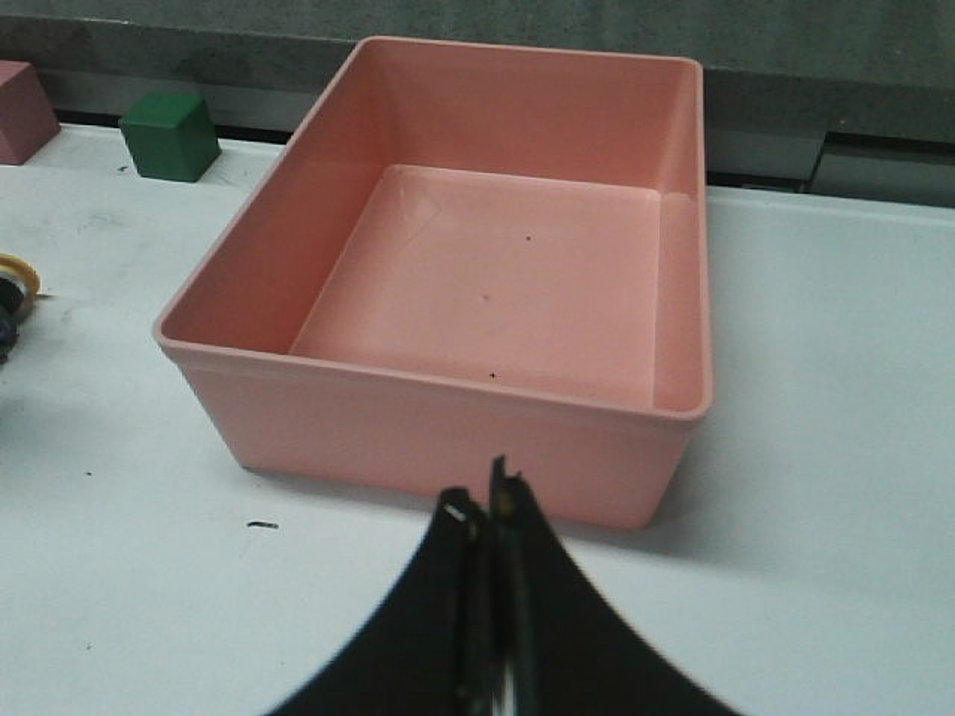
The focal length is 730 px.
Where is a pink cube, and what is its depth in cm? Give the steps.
Location: (27, 120)
Opposite edges: (29, 64), (29, 157)
Apparent size = 157 − 64 = 93 px
True size ≈ 7.3 cm
Distance from the camera = focal length × true size ÷ apparent size = 730 × 7.3 ÷ 93 = 57.3 cm
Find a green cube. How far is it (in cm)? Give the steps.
Location: (167, 127)
Opposite edges: (154, 93), (186, 181)
Apparent size = √((186 − 154)² + (181 − 93)²) = 94 px
True size ≈ 7.2 cm
Distance from the camera = focal length × true size ÷ apparent size = 730 × 7.2 ÷ 94 = 55.9 cm
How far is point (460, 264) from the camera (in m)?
0.506
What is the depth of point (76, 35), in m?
0.585
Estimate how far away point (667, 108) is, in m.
0.521
